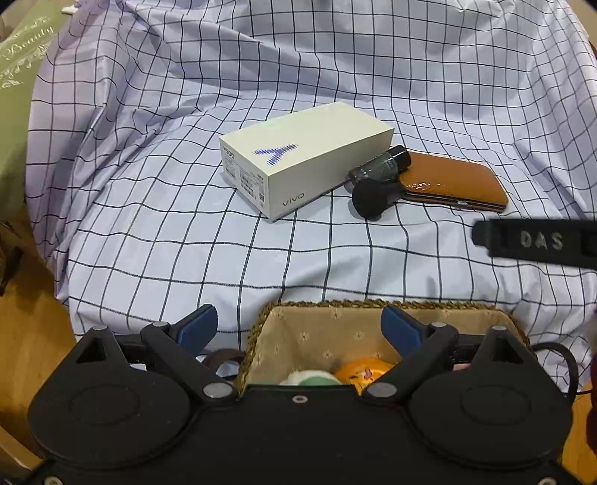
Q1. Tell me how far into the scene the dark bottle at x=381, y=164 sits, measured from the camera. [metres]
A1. 0.267 m.

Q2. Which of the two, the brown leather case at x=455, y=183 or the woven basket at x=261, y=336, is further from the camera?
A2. The brown leather case.

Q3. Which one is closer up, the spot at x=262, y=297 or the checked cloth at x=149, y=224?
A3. The spot at x=262, y=297.

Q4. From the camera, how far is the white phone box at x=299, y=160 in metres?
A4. 0.230 m.

